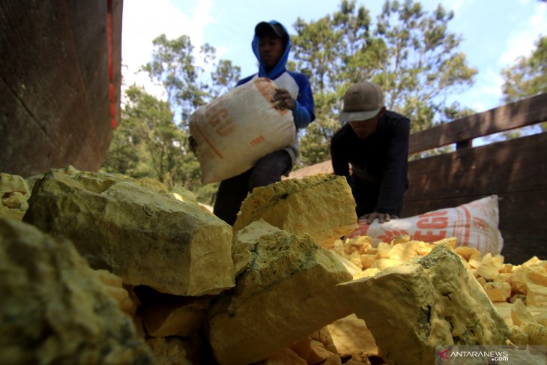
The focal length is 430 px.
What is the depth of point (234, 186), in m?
2.248
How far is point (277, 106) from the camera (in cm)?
184.1
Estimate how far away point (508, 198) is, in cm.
241.3
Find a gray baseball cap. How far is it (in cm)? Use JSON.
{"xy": [362, 102], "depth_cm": 236.6}
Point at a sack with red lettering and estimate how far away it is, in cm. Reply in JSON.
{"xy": [445, 226], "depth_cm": 210.8}
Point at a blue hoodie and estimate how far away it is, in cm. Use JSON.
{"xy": [287, 83], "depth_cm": 212.6}
